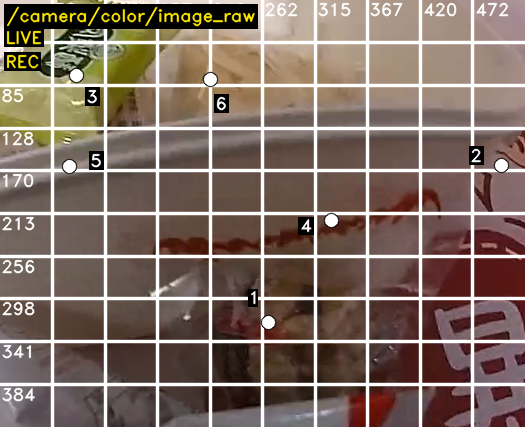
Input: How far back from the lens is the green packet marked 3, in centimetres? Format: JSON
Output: {"estimate_cm": 13.1}
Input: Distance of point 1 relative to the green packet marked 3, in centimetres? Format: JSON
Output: {"estimate_cm": 9.1}
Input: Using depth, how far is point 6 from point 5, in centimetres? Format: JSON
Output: {"estimate_cm": 9.1}
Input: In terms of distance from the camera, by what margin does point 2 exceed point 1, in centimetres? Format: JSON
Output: {"estimate_cm": 10.0}
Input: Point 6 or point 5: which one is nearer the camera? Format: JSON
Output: {"estimate": "point 5"}
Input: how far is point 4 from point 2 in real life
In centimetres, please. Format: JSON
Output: {"estimate_cm": 14.8}
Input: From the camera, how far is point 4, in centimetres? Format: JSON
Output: {"estimate_cm": 9.2}
